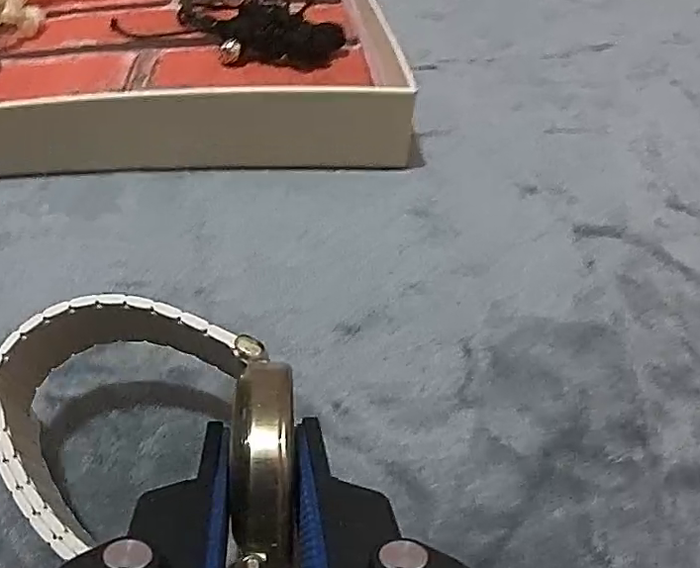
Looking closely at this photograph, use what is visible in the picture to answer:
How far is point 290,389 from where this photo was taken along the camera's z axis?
11.2 cm

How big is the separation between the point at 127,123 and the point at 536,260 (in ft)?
0.507

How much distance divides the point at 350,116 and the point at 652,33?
0.954ft

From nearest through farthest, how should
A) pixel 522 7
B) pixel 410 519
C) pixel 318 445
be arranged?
pixel 318 445 < pixel 410 519 < pixel 522 7

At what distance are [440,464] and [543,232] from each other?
103 mm

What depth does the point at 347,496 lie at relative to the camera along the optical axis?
0.297ft

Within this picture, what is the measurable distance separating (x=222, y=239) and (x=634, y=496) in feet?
0.494

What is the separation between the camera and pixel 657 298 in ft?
0.642

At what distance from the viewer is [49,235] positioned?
0.638 feet

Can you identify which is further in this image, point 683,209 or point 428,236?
point 683,209

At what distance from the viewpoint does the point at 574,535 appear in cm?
13.9

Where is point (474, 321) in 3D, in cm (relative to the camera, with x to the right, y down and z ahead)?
(3.8, 1.1, 18.5)

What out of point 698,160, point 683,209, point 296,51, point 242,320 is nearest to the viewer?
point 242,320

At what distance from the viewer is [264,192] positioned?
22.2 centimetres

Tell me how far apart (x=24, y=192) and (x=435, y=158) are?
165 mm

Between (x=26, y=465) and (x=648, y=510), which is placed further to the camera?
(x=648, y=510)

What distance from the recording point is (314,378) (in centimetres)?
16.6

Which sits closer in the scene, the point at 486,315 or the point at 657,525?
the point at 657,525

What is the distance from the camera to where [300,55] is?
0.301m

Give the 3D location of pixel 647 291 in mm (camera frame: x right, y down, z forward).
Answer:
(105, 2, 197)

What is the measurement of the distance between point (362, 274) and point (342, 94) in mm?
69

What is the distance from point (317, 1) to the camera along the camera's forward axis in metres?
0.388

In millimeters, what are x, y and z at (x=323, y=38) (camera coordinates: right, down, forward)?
(-11, -129, 305)
